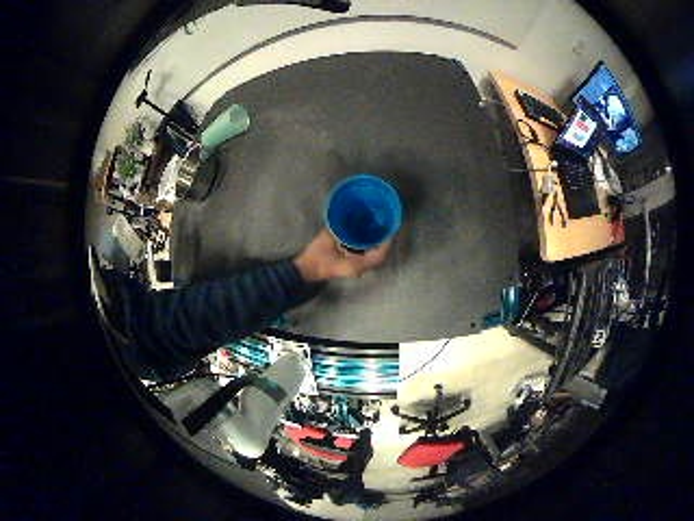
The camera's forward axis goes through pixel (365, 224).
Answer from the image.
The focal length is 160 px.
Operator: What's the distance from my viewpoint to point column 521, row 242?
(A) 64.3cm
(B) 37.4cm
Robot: B
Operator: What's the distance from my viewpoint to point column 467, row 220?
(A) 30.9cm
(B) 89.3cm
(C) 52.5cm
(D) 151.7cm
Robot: A
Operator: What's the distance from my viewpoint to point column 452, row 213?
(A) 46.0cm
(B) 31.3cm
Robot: B
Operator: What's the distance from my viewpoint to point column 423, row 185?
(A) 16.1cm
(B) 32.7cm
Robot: B
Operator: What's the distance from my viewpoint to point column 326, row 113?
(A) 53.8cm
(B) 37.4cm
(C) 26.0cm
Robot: B
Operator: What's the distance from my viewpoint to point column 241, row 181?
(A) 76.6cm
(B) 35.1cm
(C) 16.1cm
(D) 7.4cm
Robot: B
